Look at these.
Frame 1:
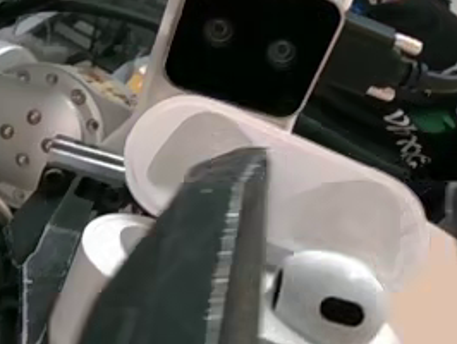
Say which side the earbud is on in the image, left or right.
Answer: Right.
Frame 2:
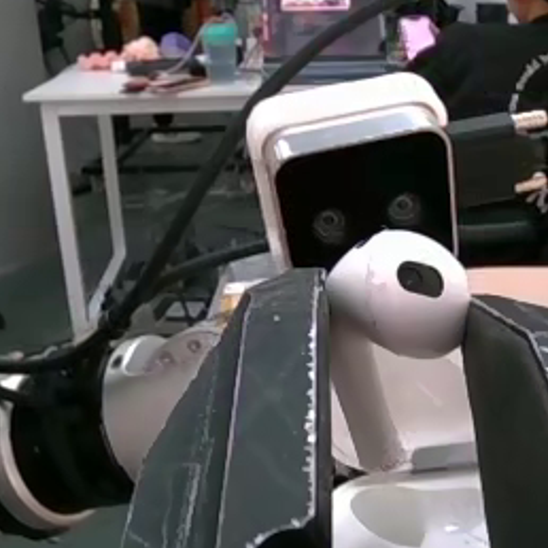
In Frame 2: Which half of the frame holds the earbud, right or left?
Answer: Right.
